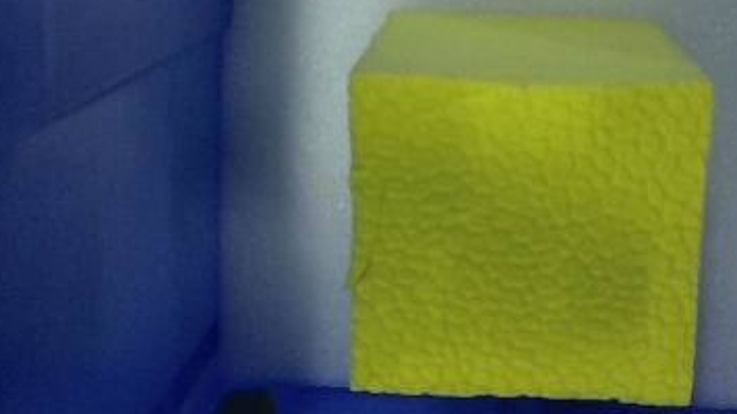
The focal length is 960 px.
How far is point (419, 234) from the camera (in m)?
0.159
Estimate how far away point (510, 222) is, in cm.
15.7
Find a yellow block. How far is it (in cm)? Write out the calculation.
Location: (528, 232)
Endpoints: (353, 198), (703, 214)
Span in pixels = √((703 − 353)² + (214 − 198)²) = 350 px
Real span ≈ 5.7 cm
Distance from the camera = focal length × real span ÷ span in pixels = 960 × 5.7 ÷ 350 = 15.6 cm
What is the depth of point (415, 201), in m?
0.157
